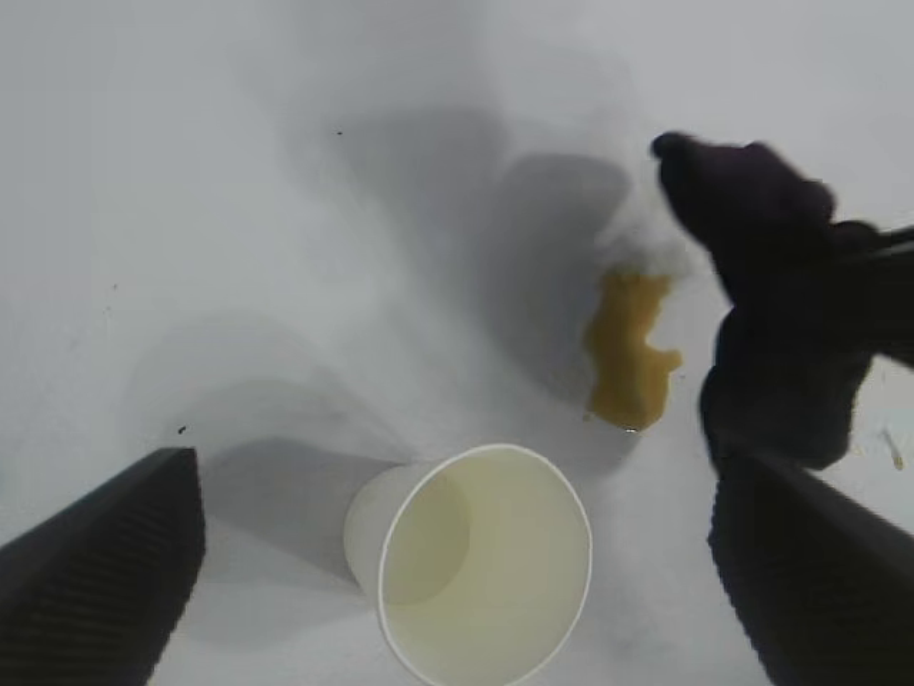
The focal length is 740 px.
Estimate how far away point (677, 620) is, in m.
0.35
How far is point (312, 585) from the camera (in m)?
0.29
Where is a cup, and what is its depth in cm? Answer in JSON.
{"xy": [479, 573], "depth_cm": 29.1}
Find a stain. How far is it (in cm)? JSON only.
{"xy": [629, 359], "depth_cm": 35.9}
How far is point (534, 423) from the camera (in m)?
0.34
